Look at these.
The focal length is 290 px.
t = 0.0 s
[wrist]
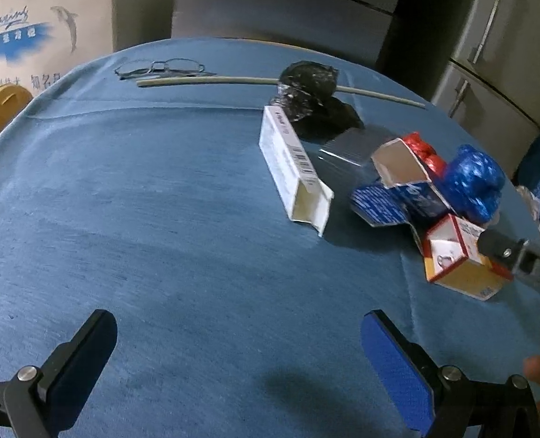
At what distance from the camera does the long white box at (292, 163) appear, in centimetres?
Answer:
20.8 cm
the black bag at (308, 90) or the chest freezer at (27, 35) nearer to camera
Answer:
The black bag
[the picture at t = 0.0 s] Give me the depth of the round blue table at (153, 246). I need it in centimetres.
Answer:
18.3 cm
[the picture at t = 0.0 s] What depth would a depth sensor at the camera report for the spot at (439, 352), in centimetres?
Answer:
17.6 cm
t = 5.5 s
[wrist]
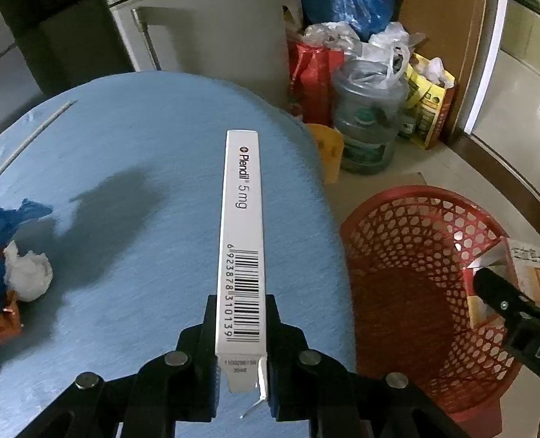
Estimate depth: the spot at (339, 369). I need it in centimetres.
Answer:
6.9 cm
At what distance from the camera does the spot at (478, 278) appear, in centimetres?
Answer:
14.4 cm
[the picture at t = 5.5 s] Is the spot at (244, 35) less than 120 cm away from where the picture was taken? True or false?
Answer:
True
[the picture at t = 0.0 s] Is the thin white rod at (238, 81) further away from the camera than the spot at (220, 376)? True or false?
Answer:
True
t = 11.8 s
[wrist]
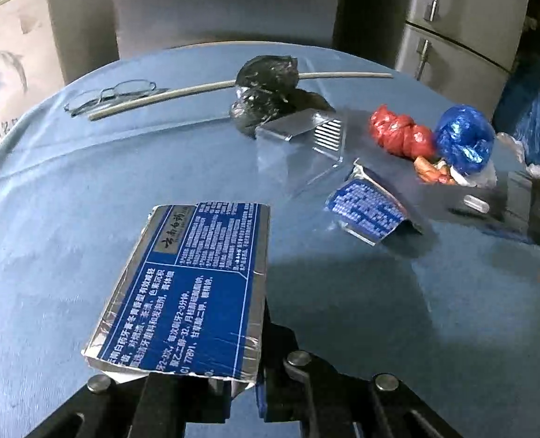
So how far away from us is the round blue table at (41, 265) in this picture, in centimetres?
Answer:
15.8 cm
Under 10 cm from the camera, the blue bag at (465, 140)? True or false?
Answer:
False
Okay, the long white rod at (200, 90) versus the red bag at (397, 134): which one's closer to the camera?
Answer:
The red bag
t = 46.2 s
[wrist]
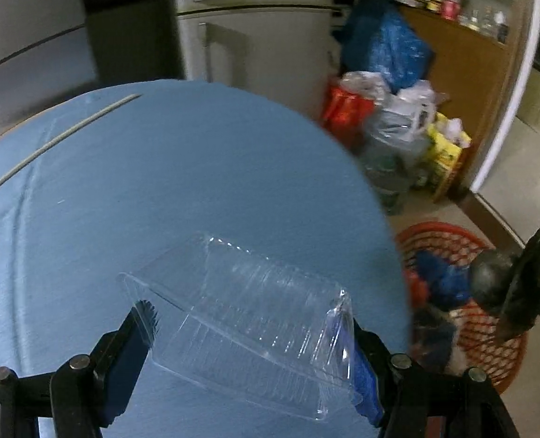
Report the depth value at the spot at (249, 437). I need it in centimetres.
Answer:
14.6 cm
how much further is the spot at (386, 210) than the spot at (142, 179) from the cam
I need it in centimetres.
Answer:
75.9 cm
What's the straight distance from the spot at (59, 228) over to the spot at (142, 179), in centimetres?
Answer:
11.3 cm
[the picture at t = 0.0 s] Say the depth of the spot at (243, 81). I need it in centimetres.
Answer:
39.4 cm
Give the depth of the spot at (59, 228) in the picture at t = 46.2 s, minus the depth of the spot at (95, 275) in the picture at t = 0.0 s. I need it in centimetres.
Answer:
9.6 cm
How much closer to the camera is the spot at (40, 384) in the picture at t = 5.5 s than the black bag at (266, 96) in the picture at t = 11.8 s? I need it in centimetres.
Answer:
10.6 cm
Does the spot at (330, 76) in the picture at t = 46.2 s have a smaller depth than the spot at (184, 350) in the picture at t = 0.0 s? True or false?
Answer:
False
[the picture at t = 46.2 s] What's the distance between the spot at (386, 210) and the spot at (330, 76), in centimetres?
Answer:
56.6 cm
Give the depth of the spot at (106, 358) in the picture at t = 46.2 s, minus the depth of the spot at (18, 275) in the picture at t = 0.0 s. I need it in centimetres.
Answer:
-7.2 cm
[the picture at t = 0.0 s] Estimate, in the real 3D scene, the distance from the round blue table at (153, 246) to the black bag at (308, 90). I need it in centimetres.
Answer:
23.3 cm
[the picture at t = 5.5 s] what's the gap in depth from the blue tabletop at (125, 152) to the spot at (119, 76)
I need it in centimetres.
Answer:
15.1 cm
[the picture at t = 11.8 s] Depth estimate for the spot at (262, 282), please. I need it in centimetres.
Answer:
9.8 cm
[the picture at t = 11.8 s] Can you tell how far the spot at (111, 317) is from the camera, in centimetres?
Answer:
7.9 cm
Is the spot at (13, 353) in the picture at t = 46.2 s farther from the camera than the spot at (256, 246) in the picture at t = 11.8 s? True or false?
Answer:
True
